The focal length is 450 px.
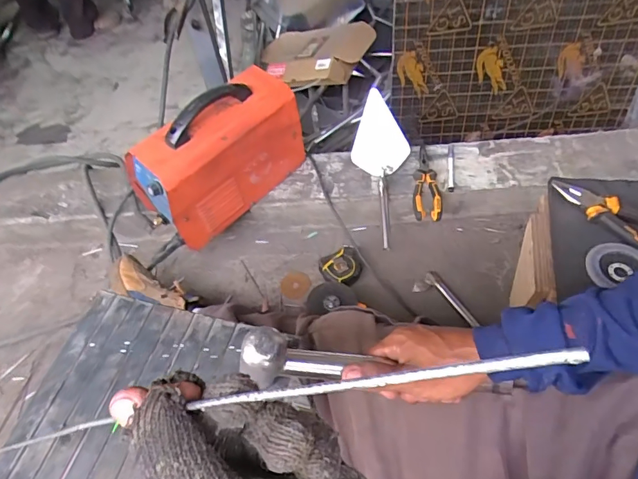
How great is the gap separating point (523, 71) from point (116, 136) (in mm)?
1400

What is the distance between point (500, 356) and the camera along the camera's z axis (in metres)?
0.374

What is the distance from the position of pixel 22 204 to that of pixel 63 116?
0.877 meters

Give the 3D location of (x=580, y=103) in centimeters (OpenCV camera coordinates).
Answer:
(60.0, -31.1, 102.3)

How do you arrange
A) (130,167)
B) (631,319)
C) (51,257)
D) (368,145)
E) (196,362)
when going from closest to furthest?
(631,319), (196,362), (130,167), (368,145), (51,257)

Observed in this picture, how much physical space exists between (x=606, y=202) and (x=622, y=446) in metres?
0.368

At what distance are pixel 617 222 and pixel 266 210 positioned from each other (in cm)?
62.6

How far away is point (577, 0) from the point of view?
2.903 ft

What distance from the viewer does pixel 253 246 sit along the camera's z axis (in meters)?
1.015

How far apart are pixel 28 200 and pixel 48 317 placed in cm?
27.2

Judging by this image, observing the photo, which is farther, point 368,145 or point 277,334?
point 368,145

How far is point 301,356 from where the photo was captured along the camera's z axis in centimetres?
41.3

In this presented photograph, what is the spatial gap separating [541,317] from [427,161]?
0.644 m

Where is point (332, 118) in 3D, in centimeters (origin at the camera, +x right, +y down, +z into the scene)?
(4.5, -40.9, 151.4)

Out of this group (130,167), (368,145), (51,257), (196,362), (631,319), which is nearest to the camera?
(631,319)

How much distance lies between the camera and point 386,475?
40.1 cm

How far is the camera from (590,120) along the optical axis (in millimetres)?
1051

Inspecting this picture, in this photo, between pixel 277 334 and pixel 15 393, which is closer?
pixel 277 334

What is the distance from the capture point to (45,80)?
5.847 feet

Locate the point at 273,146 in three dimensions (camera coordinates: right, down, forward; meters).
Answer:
(-0.093, -0.187, 0.898)

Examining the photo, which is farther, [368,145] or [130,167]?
[368,145]

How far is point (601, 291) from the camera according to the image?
1.214ft

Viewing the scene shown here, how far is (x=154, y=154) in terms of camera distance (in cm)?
77.2
